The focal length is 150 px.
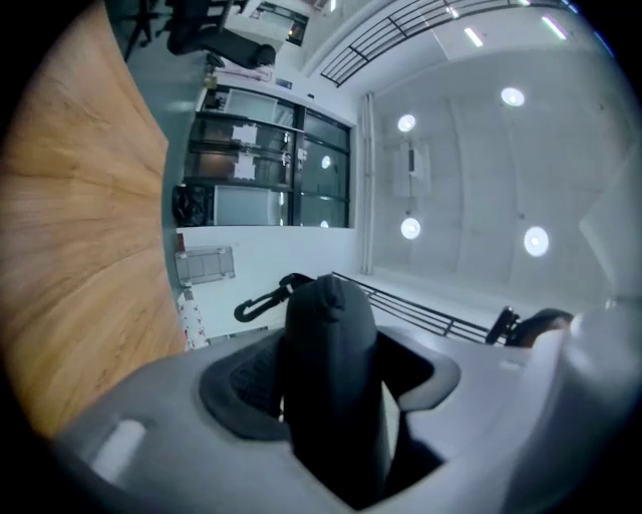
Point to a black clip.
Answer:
(263, 297)

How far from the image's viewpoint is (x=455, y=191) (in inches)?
117.22

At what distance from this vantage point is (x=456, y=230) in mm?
3031

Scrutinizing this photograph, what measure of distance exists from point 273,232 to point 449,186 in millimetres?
4488

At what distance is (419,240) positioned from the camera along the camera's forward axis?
3745mm

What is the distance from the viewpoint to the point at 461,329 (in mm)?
1577

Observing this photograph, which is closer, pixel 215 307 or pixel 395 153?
pixel 215 307

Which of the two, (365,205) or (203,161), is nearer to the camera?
(203,161)

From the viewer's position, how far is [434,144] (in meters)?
3.110

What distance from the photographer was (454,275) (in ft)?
10.041

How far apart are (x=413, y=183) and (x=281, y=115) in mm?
3932

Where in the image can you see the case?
[330, 371]

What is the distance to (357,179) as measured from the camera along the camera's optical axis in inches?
164.89

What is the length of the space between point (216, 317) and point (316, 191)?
3.884 m

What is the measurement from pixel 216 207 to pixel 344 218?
3516 millimetres

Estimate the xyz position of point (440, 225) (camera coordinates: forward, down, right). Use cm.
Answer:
(331.0, -73.3, 287.1)

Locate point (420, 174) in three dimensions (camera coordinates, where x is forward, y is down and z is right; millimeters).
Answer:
(3216, -2024, 2335)

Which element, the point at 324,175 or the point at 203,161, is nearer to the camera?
the point at 203,161

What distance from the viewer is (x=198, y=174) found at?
226.0 centimetres
